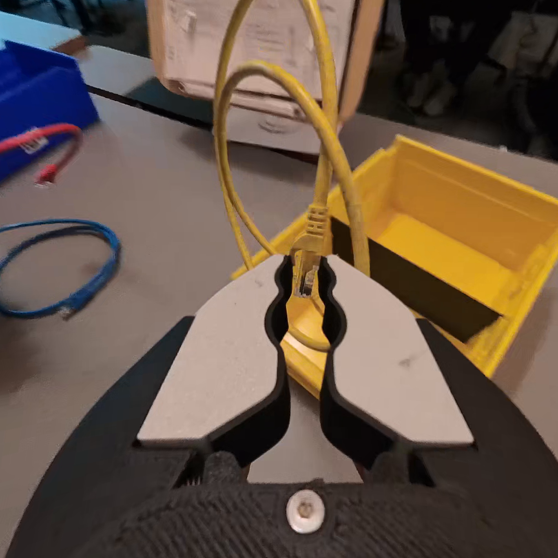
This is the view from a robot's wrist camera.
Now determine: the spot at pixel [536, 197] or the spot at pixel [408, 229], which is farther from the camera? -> the spot at pixel [408, 229]
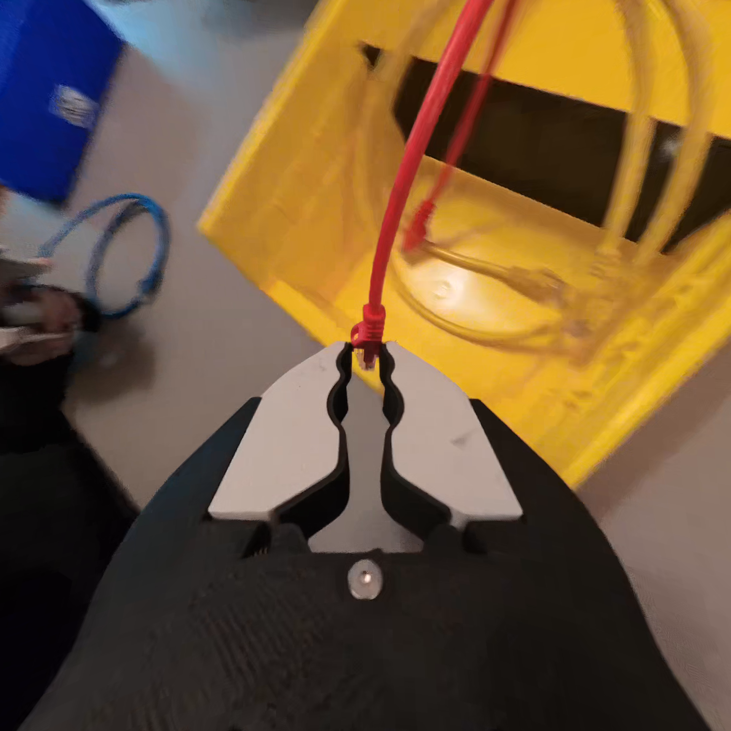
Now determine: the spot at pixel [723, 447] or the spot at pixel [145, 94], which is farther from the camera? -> the spot at pixel [145, 94]
